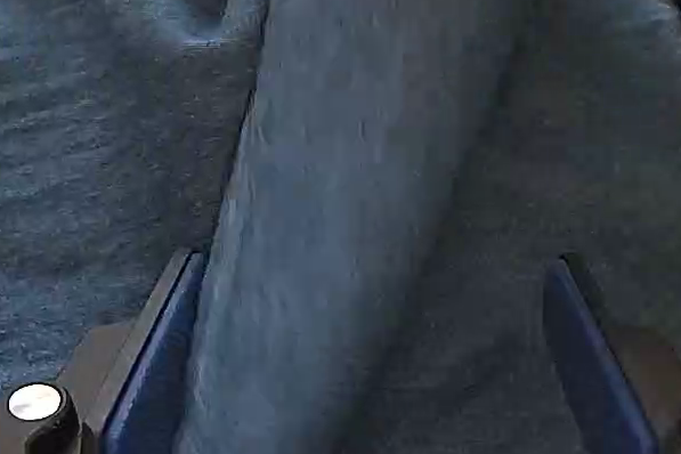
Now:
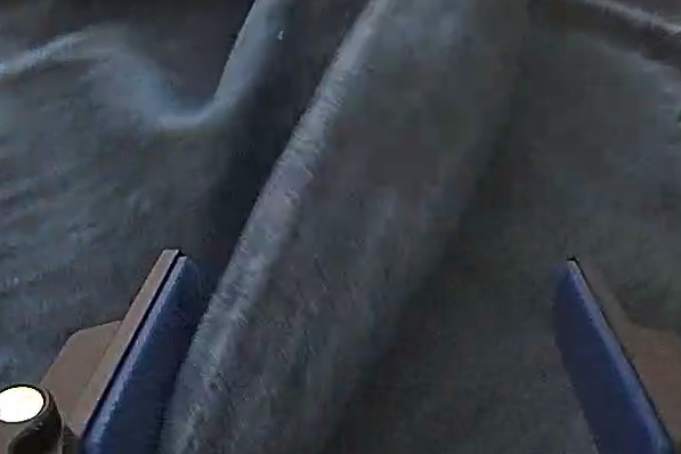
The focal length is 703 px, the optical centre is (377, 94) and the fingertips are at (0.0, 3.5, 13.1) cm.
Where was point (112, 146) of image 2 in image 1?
[126, 58]
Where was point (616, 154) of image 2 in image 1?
[634, 98]
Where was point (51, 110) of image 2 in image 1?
[58, 14]
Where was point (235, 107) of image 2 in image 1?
[255, 28]
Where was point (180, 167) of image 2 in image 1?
[200, 88]
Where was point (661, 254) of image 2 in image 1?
out of view
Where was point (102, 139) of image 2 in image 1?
[115, 50]
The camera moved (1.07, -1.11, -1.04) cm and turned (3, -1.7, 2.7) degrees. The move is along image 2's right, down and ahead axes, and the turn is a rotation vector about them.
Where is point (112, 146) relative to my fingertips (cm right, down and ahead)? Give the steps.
Same point in image 1: (126, 58)
Lens distortion: too large to triangulate
Depth by eye ≈ 14.6 cm
Right of the camera ≈ -5.8 cm
Down from the camera ≈ 1.1 cm
Offset = (right, down, depth) - fingertips = (-5.8, 1.1, 14.6) - (0.0, 3.5, 13.1) = (-5.8, -2.4, 1.5) cm
Is that point where the fingertips would close? no
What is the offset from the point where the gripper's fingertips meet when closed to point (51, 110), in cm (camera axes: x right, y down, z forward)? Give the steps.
Same point in image 1: (58, 14)
Lens distortion: too large to triangulate
Depth by eye ≈ 15.0 cm
Right of the camera ≈ -7.5 cm
Down from the camera ≈ 0.4 cm
Offset = (right, down, depth) - fingertips = (-7.5, 0.4, 15.0) - (0.0, 3.5, 13.1) = (-7.5, -3.1, 1.9) cm
Is that point where the fingertips would close? no
